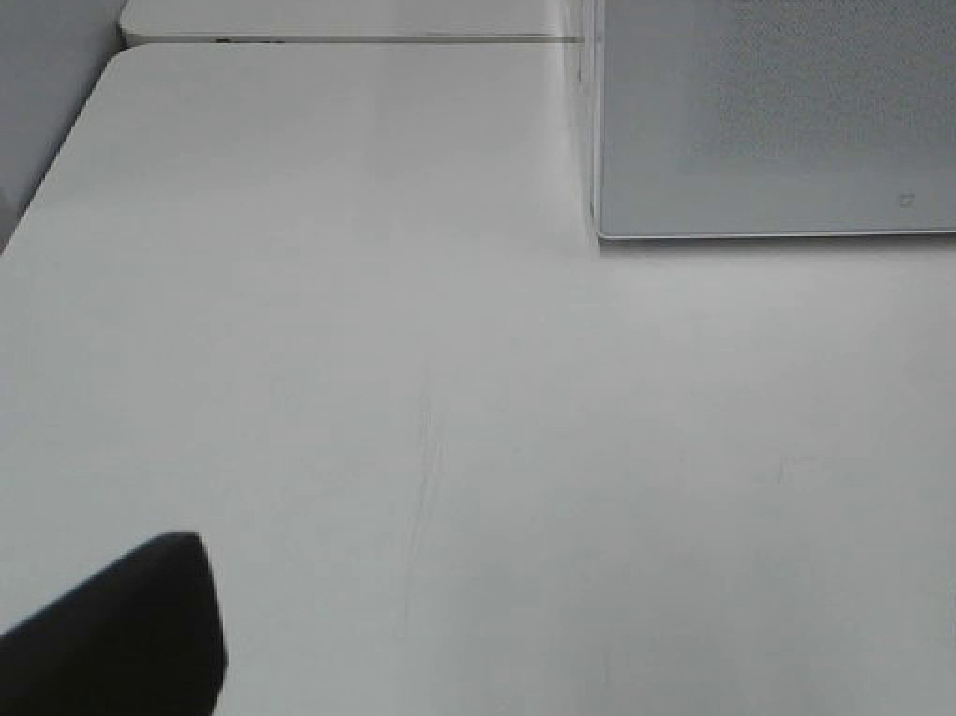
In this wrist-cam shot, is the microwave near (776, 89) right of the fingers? Yep.
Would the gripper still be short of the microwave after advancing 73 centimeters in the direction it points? Nope.
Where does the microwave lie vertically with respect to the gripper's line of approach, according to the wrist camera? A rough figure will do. That's 3 centimeters up, gripper frame.
